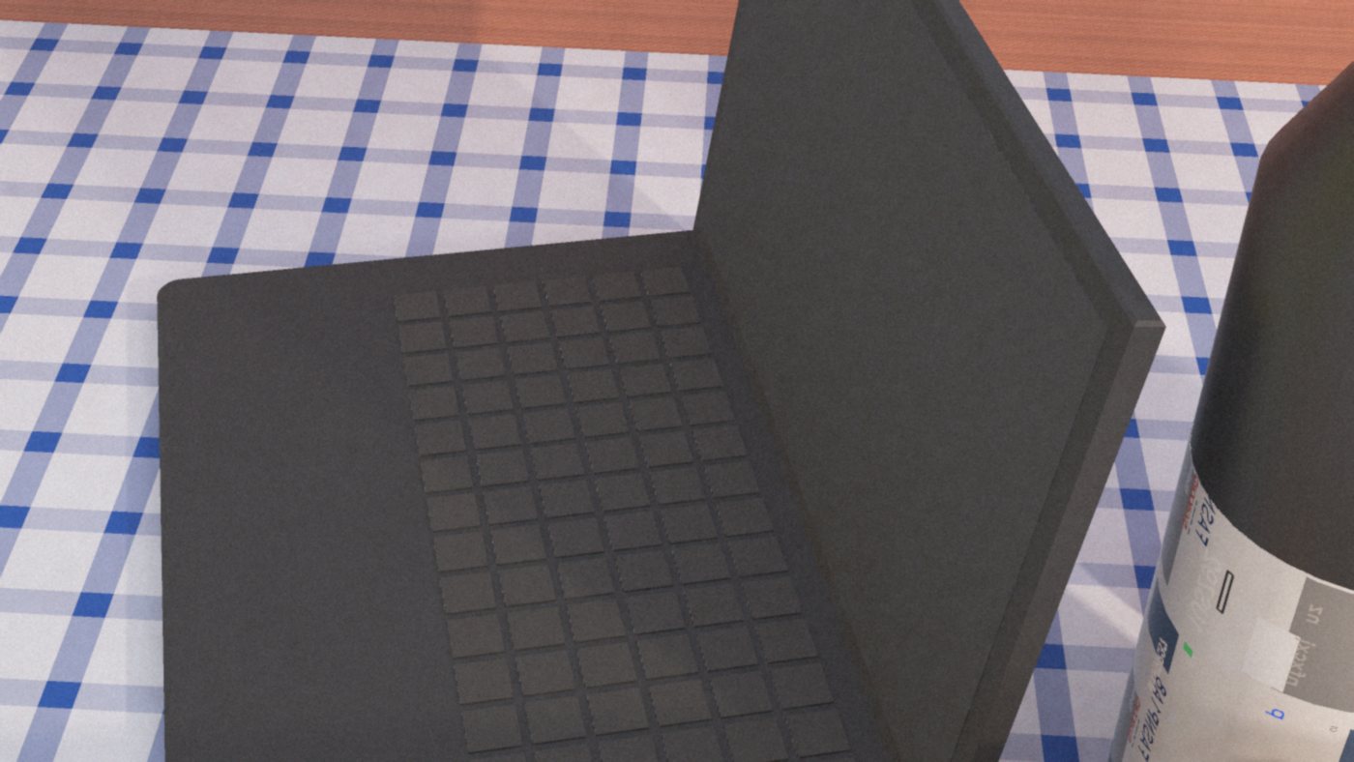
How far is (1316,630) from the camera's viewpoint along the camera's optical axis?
0.47 metres

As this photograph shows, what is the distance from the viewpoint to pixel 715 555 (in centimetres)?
65.9

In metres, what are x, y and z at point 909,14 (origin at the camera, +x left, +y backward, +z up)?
(-0.066, -0.578, 0.105)

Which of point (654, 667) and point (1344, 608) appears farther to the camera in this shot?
point (654, 667)

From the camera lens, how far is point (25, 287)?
780mm

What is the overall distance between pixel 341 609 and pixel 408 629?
0.02m

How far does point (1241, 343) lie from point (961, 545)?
4.57 inches

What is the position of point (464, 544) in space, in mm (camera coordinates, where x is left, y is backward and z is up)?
(69, -660, -53)

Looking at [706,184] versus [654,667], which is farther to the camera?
[706,184]

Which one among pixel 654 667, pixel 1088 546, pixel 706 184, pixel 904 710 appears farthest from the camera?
pixel 706 184

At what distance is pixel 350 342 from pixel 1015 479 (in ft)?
1.02

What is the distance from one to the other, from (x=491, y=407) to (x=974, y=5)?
1.085 ft

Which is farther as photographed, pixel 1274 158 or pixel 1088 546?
pixel 1088 546

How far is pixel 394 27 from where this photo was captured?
36.58 inches

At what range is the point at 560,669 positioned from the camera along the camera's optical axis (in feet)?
2.03

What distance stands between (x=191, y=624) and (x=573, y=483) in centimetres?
13.5

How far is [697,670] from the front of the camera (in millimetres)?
622

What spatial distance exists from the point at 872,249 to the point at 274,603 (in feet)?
0.71

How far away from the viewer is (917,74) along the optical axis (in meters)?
0.57

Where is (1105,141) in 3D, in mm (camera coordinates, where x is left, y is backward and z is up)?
(-187, -884, 105)

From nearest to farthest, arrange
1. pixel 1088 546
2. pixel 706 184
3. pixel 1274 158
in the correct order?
pixel 1274 158, pixel 1088 546, pixel 706 184

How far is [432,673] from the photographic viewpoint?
0.62 metres

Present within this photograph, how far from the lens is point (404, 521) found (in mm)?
669
